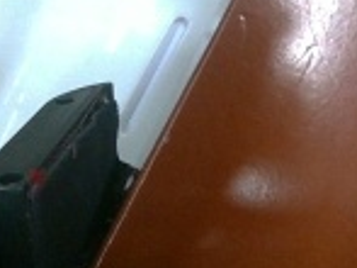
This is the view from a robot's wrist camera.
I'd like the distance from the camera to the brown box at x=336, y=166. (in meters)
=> around 0.066 meters
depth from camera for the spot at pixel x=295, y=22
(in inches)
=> around 2.5 inches
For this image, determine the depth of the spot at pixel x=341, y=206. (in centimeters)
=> around 6.6 centimeters
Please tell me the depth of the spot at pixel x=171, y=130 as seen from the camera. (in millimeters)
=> around 66 millimeters
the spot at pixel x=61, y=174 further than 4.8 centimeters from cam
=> yes
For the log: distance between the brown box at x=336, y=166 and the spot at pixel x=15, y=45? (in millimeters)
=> around 114 millimeters
